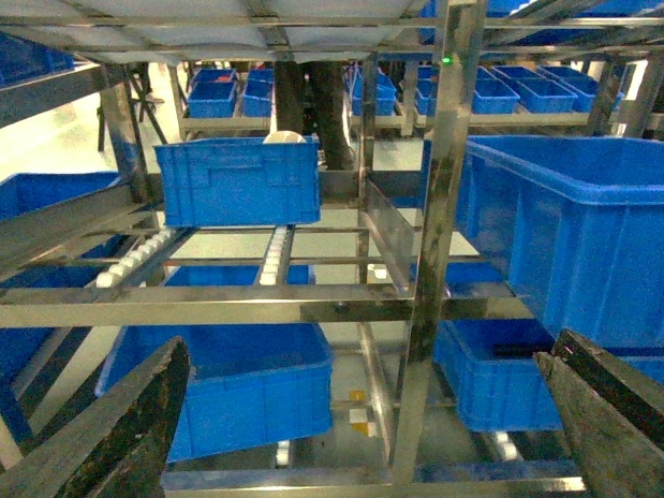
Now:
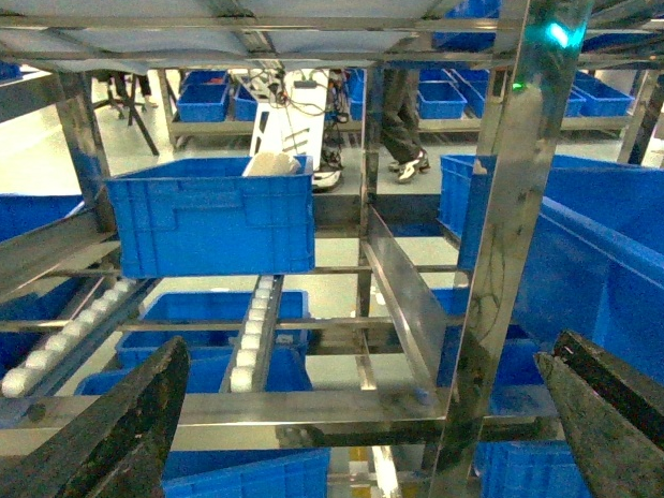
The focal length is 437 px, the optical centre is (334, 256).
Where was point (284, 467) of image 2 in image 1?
[296, 373]
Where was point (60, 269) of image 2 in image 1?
[107, 227]
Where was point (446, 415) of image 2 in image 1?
[415, 296]
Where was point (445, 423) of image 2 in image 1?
[414, 302]
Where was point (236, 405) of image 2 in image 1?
[264, 295]
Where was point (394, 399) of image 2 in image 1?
[378, 288]
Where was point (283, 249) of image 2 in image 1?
[295, 203]
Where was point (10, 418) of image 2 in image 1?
[104, 301]
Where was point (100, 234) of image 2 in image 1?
[135, 203]
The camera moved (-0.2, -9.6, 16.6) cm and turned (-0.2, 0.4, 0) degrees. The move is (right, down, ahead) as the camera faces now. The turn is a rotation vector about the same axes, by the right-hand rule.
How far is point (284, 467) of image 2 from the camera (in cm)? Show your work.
In image 1: (296, 373)
Lens distortion: small
With the camera's turn undone = (296, 373) rotated by (0.2, -0.4, 0) degrees = (293, 371)
Shift in y = 371 - 467 = -96 px
Pixels from centre = 371 - 256 = 115 px
Depth = (focal length × move down - pixels from centre × move ahead) / shift = (437 × (-9.6) - 115 × 16.6) / (-96) = (-4195.2 - 1909) / (-96) = -6104.2 / (-96) = 63.6 cm
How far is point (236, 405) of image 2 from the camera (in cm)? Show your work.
In image 1: (264, 295)
Lens distortion: small
With the camera's turn undone = (264, 295) rotated by (0.2, -0.4, 0) degrees = (261, 294)
Shift in y = 294 - 405 = -111 px
Pixels from centre = 294 - 256 = 38 px
Depth = (focal length × move down - pixels from centre × move ahead) / shift = (437 × (-9.6) - 38 × 16.6) / (-111) = (-4195.2 - 630.8) / (-111) = -4826 / (-111) = 43.5 cm
